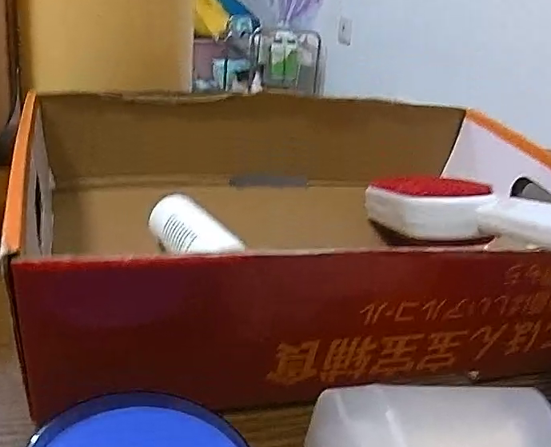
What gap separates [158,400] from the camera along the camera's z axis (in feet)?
0.536

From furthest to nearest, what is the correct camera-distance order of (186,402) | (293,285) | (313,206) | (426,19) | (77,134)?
(426,19)
(313,206)
(77,134)
(293,285)
(186,402)

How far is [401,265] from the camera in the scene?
0.666 feet

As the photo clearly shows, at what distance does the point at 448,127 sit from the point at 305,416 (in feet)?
1.013

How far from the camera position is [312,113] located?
0.420 meters

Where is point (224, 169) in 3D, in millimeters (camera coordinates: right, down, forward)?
(-35, -38, 415)

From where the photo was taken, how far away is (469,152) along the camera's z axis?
45.0 cm

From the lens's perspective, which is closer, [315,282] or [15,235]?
[15,235]

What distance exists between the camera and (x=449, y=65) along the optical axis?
4.546 ft

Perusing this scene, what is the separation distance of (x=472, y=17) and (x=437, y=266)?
1247 millimetres

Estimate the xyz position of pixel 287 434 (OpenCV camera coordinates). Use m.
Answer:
(0.006, 0.077, 0.211)

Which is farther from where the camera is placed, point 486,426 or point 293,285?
point 293,285

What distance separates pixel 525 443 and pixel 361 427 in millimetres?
57

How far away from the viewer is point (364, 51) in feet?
5.843

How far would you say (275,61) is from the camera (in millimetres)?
1952

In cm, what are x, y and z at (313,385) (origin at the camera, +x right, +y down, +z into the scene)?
(1.5, 6.0, 22.1)

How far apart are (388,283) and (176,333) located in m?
0.075

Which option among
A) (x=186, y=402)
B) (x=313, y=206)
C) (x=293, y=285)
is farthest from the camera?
(x=313, y=206)

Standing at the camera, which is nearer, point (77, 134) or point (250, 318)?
point (250, 318)

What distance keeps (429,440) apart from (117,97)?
0.290 m

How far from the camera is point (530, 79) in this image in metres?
1.118

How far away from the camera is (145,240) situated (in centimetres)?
33.1

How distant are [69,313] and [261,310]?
0.062m
